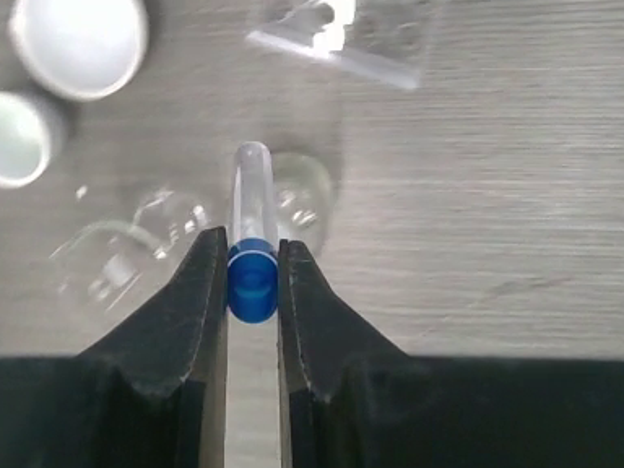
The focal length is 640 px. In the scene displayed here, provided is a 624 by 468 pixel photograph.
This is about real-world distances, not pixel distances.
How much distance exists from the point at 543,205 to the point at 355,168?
90mm

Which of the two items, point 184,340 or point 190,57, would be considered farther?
point 190,57

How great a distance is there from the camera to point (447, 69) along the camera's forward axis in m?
0.29

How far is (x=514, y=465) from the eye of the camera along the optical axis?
3.3cm

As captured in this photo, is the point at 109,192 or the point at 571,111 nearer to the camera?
the point at 571,111

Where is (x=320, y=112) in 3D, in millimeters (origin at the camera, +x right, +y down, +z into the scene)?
(4, -58, 303)

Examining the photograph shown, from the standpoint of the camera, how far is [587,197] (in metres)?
0.30

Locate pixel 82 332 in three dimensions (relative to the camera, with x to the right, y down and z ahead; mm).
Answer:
(-134, 57, 368)

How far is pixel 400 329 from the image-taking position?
0.34 meters

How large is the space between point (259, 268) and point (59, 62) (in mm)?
213

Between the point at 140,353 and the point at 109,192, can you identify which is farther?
the point at 109,192

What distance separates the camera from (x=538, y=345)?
33.4cm

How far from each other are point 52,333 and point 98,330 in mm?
30

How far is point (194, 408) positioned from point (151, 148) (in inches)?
10.66

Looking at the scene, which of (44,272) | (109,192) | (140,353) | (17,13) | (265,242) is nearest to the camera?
(140,353)

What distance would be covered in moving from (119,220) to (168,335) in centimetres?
26.4

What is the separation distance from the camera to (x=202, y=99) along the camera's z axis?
308 millimetres

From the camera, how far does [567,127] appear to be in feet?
0.96

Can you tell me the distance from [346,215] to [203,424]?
0.816ft

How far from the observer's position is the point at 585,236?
31.0 centimetres

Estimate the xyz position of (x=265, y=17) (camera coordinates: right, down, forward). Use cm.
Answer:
(-2.2, -10.1, 28.9)

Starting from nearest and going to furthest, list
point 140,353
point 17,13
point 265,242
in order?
point 140,353
point 265,242
point 17,13

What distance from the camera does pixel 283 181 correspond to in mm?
315
